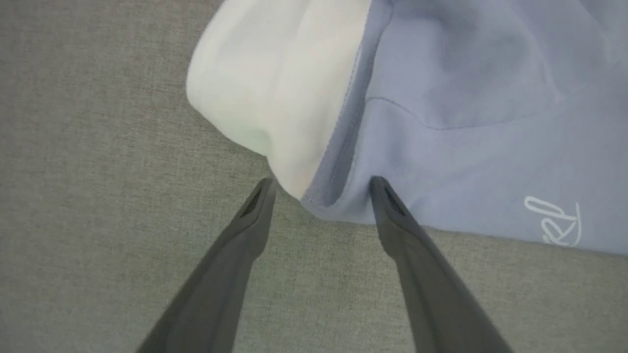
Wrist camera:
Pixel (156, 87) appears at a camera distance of one hundred twenty-three millimetres.
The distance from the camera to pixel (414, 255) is seventy millimetres.
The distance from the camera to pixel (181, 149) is one hundred twenty-three millimetres.
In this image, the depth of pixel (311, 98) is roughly one hundred thirteen millimetres.
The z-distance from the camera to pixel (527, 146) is one hundred twenty-four millimetres.
